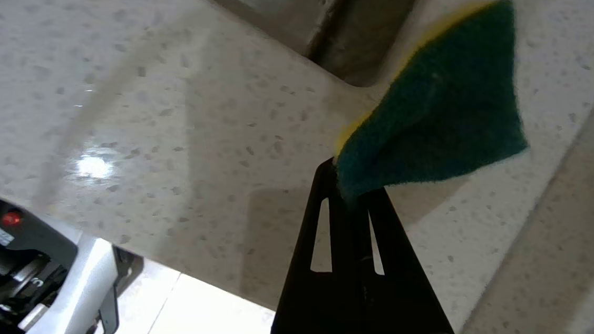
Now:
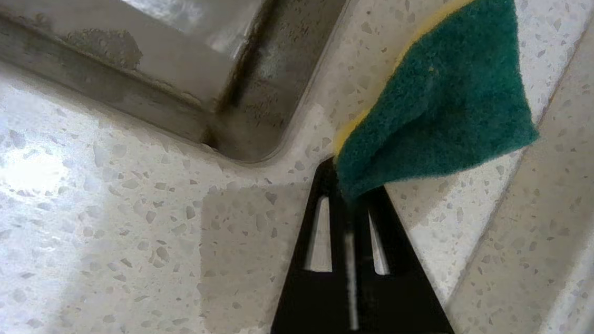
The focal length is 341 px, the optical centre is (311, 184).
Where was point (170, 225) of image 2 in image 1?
[287, 125]
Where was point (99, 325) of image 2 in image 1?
[222, 202]
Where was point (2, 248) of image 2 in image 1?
[165, 122]
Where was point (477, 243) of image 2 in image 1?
[546, 187]
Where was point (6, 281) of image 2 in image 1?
[163, 150]
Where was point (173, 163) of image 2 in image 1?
[295, 72]
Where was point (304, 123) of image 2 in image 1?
[401, 53]
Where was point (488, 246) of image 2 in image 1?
[558, 189]
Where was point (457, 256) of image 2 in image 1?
[526, 196]
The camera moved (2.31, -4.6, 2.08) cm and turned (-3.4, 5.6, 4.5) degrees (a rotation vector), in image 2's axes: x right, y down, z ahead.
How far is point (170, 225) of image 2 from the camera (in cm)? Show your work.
In image 1: (287, 125)
Lens distortion: small
Without the rotation = (287, 125) rotated by (3.4, -5.6, -4.5) degrees = (247, 107)
Shift in y = 107 − 225 = -118 px
Pixels from centre = 107 − 184 = -77 px
Depth = (focal length × move down − pixels from centre × move ahead) / shift = (341 × (-4.6) − (-77) × 2.08) / (-118) = (-1568.6 − (-160.16)) / (-118) = -1408.44 / (-118) = 11.9 cm
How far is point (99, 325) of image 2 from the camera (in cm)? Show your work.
In image 1: (222, 202)
Lens distortion: small
Without the rotation = (222, 202) rotated by (3.4, -5.6, -4.5) degrees = (187, 190)
Shift in y = 190 − 325 = -135 px
Pixels from centre = 190 − 184 = 6 px
Depth = (focal length × move down − pixels from centre × move ahead) / shift = (341 × (-4.6) − 6 × 2.08) / (-135) = (-1568.6 − 12.48) / (-135) = -1581.08 / (-135) = 11.7 cm
